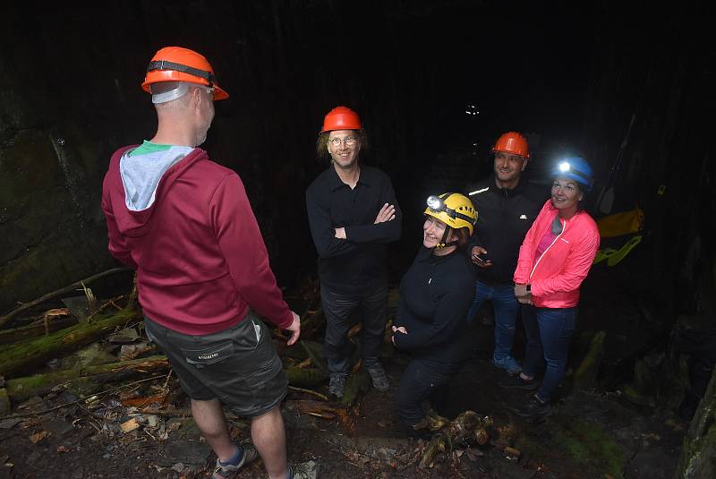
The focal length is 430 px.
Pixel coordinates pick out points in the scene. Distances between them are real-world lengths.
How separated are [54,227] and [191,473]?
7.37 ft

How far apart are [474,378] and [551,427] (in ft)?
3.00

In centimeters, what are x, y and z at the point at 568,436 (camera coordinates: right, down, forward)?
(182, 170, 375)

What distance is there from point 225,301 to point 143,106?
8.87 ft

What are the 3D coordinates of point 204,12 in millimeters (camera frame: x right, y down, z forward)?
(-1612, -2378, 4562)

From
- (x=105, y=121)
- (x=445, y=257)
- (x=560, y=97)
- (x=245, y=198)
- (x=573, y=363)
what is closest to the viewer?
(x=245, y=198)

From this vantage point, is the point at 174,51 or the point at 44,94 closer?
the point at 174,51

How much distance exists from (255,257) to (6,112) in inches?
96.3

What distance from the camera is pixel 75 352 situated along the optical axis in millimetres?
3637

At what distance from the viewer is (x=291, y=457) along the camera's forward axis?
3051 mm

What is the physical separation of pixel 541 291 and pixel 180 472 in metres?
2.93

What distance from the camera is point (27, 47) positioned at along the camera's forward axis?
310 centimetres

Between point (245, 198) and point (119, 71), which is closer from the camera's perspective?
point (245, 198)

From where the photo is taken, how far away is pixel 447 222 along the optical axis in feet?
9.78

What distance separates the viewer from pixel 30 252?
3445mm

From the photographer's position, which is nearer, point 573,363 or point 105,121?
point 105,121

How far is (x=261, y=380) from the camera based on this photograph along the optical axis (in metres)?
2.30

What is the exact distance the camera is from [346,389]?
4020 millimetres

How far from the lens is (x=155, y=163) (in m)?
1.86

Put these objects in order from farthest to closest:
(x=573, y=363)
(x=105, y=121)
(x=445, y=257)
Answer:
(x=573, y=363) → (x=105, y=121) → (x=445, y=257)

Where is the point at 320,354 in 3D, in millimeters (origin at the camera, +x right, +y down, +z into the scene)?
(-378, 1175, 4422)

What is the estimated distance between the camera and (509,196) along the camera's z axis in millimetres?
4055

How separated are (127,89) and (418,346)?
3281 mm
